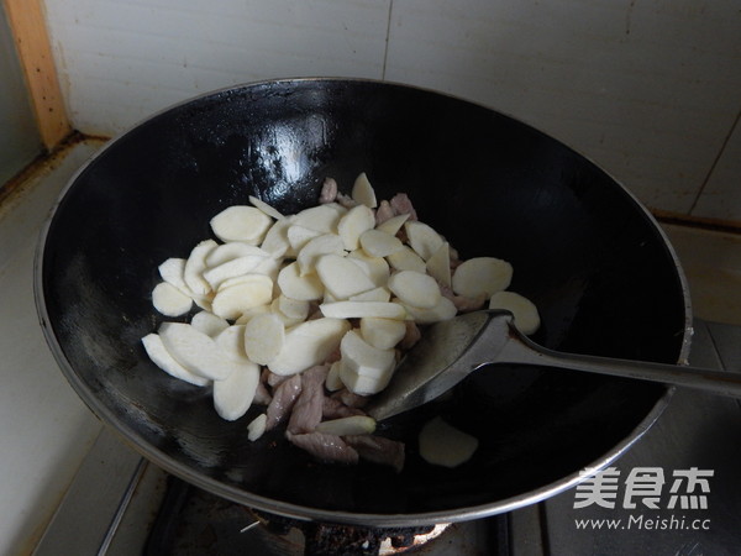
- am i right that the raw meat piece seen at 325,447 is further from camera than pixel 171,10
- No.
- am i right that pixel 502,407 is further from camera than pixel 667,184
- No.
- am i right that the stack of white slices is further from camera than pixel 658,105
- No.
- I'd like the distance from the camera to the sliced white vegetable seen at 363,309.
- 449 mm.
